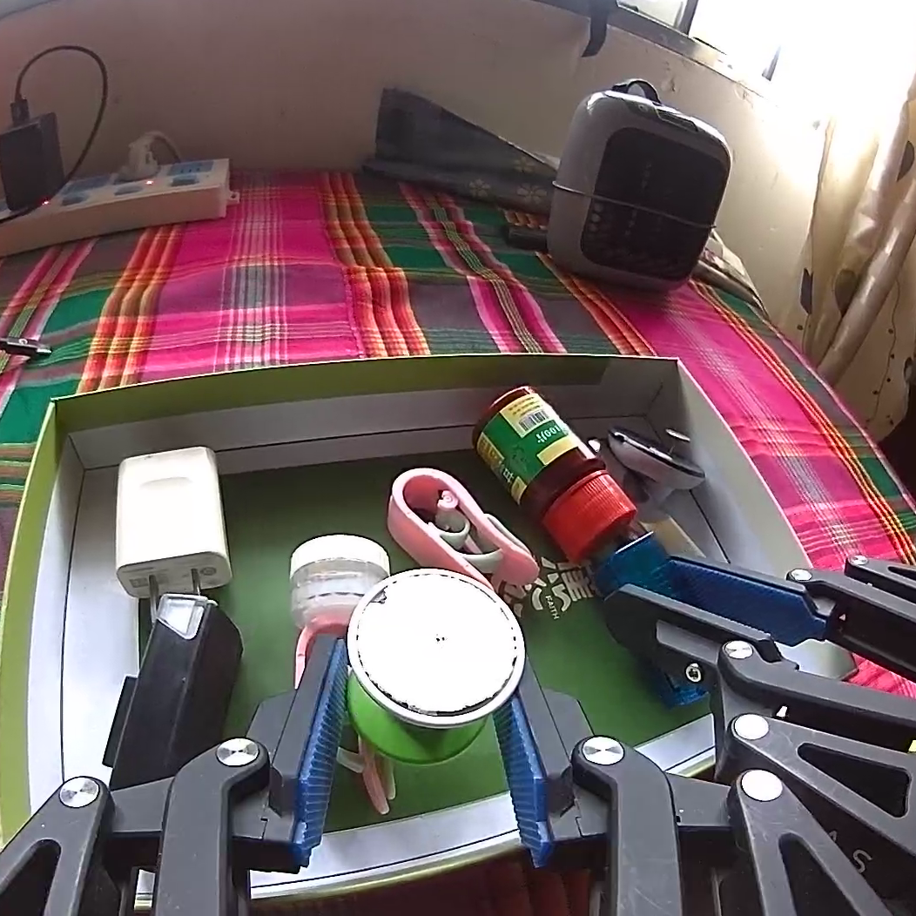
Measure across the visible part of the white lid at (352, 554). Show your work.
True size ≈ 2.5 cm
Opposite edges: (292, 556), (388, 554)
Size in the image = sqrt((388 - 292)^2 + (556 - 554)^2) = 96 px
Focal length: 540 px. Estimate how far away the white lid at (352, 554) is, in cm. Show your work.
Distance = focal length * true size / size in the image = 540 * 2.5 / 96 = 14.1 cm
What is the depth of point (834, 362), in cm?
40.6
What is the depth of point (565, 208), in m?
0.289
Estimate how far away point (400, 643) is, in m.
0.101
